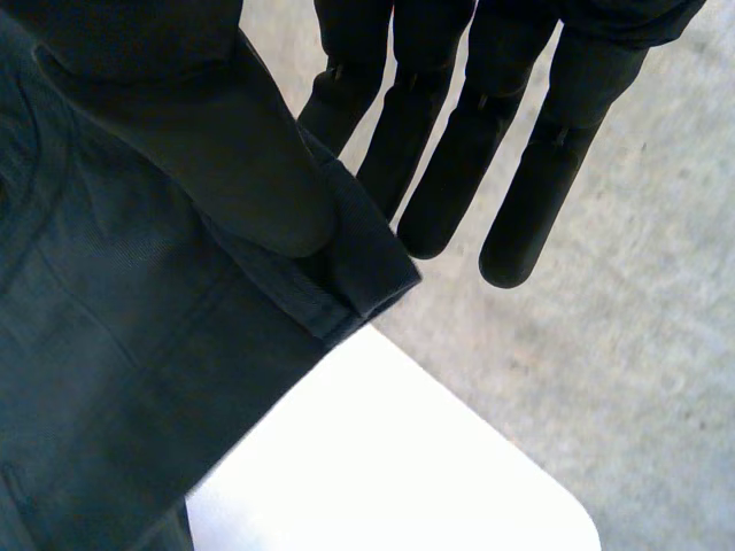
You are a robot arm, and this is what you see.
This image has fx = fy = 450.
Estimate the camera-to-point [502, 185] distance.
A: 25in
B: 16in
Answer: A
